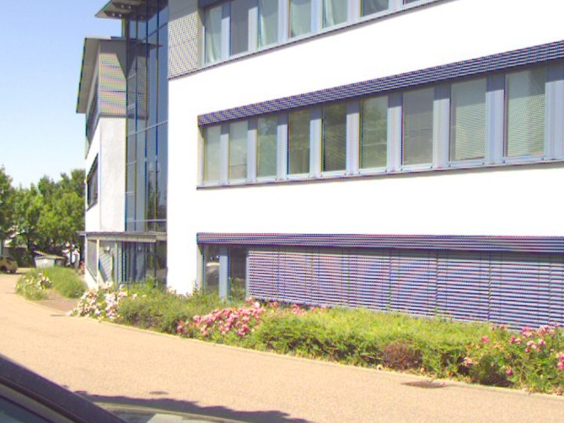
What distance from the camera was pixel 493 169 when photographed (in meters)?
15.9

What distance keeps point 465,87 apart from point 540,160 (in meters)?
2.46

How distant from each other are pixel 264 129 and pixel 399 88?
463 cm

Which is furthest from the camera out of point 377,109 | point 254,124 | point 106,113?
point 106,113

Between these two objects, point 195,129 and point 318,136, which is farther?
point 195,129

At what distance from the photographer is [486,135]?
16414mm

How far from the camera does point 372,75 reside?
1837 centimetres

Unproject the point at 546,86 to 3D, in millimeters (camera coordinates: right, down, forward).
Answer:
(4594, -2103, 15401)

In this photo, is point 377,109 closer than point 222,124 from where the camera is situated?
Yes

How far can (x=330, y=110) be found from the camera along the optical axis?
2188cm

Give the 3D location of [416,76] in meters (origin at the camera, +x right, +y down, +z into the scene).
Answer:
(2.66, -2.62, 17.45)

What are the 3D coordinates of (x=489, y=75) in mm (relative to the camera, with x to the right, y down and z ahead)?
(3788, -2420, 16180)

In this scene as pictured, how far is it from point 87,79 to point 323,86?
2464 cm

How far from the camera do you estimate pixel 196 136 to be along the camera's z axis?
77.9ft

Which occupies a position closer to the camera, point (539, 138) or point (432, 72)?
point (539, 138)

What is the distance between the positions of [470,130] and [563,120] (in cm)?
244

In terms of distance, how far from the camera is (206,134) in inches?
934

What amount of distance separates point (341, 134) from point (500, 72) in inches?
236

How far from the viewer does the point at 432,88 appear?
17479 millimetres

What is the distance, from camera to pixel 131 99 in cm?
3279

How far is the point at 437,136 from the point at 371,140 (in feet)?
6.23

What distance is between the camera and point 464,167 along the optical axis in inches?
647

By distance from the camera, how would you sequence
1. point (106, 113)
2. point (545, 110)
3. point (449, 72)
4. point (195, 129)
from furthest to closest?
point (106, 113) → point (195, 129) → point (449, 72) → point (545, 110)
